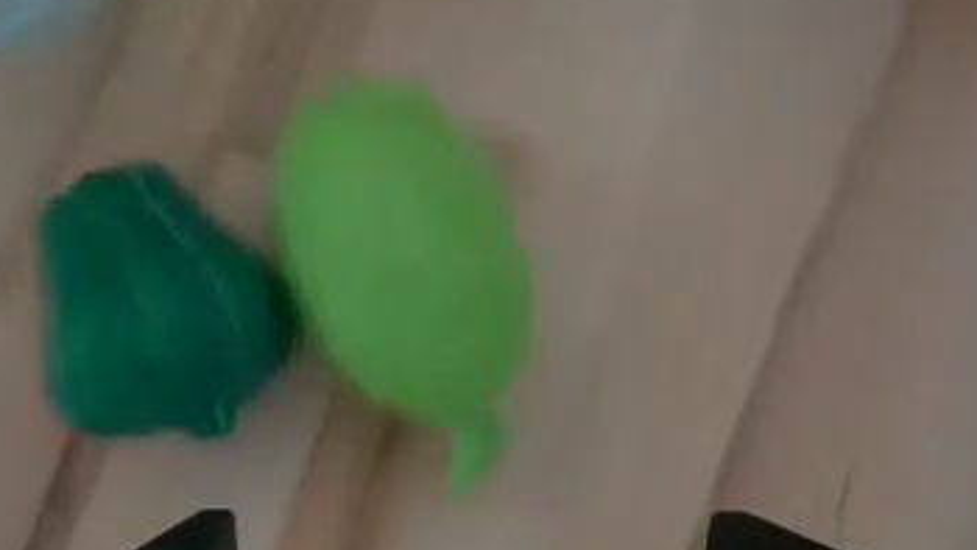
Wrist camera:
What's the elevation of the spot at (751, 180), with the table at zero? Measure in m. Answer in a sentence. It's 0.000m up.
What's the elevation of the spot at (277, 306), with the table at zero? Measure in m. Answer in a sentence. Its height is 0.030m.
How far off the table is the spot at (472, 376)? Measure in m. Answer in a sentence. It's 0.037m up.
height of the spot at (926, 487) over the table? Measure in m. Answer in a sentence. Its height is 0.000m.
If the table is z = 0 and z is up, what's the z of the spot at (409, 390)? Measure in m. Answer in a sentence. Its height is 0.038m.
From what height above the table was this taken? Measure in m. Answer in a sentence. It's 0.208m up.
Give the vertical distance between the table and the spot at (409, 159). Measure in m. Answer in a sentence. Its height is 0.038m.
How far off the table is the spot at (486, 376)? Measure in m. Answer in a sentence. It's 0.035m up.
